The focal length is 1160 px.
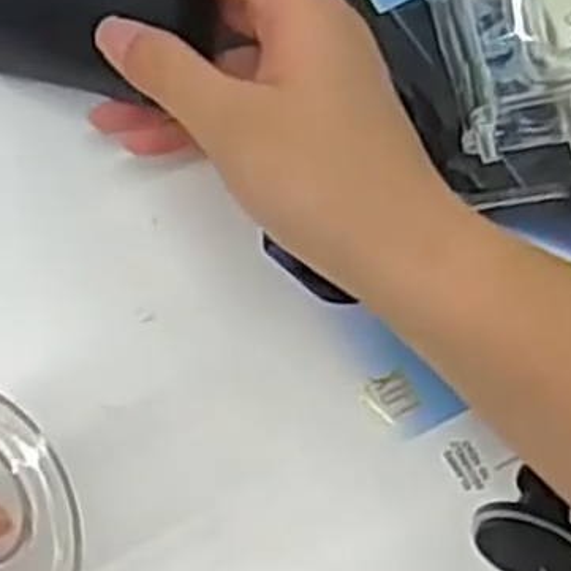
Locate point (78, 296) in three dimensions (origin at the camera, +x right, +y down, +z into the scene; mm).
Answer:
(-70, 4, 392)

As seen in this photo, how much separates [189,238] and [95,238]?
0.108 ft

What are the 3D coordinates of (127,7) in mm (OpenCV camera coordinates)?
(-49, -86, 352)

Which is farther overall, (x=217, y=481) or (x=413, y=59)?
(x=413, y=59)

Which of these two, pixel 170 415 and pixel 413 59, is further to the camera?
pixel 413 59

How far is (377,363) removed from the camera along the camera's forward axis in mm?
390

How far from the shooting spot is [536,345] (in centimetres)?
33.5

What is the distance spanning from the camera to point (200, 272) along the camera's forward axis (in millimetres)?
388

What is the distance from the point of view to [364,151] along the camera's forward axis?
1.041 ft

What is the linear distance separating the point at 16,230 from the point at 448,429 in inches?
6.27

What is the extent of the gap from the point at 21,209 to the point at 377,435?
14.3 centimetres

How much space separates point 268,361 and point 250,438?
0.084ft

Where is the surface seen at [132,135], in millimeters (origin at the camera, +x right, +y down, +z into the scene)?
(-51, -50, 379)

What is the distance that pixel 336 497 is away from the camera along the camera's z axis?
0.372 meters

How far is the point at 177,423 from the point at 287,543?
5.0 cm

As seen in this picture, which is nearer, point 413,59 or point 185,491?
point 185,491

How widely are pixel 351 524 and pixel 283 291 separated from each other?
0.077 metres

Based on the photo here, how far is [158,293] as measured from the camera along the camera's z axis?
389 mm

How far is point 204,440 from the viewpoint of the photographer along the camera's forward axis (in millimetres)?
375

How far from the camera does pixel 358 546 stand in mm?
369

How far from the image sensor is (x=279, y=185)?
323 mm
